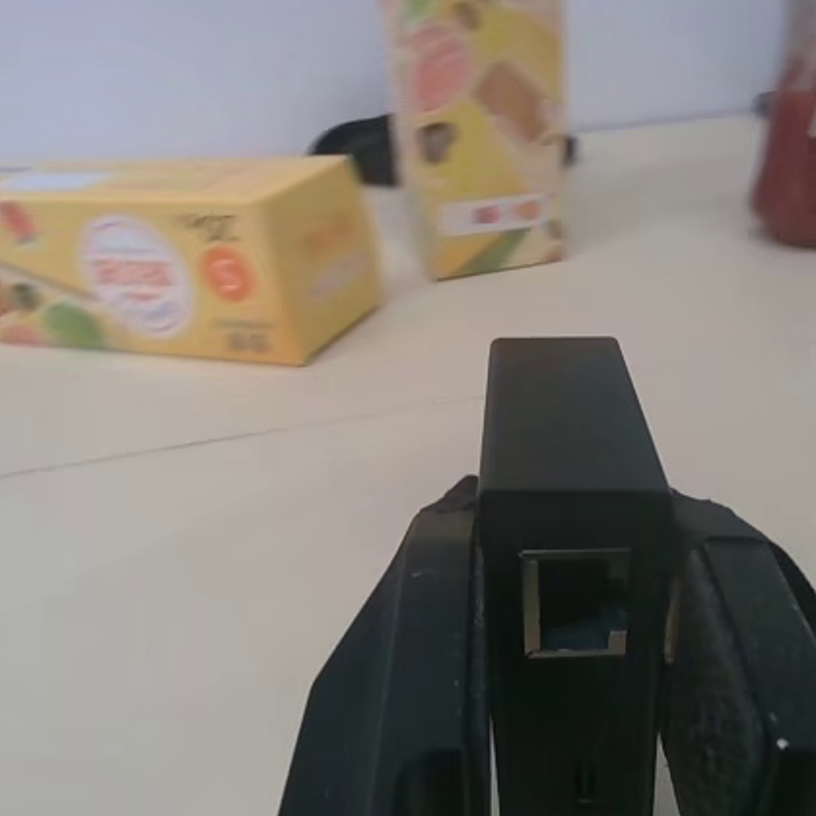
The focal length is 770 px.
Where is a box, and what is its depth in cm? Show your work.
Pixel: (475, 37)
Edge pixels: (398, 127), (565, 121)
Apparent span = sqrt((565 - 398)^2 + (127 - 121)^2) = 167 px
True span: about 6.5 cm
Depth = focal length * true span / apparent span = 770 * 6.5 / 167 = 30.0 cm
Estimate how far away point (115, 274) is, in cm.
26.1
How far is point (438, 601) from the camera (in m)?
0.07
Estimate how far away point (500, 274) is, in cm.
33.5
